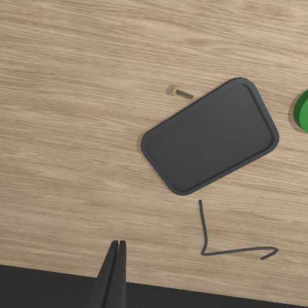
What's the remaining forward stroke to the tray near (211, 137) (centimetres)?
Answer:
25.8 cm
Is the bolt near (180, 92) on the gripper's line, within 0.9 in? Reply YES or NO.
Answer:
NO
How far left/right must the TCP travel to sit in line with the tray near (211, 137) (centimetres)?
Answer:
right 9.3 cm
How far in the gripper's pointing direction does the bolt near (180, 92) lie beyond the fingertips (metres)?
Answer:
0.253 m
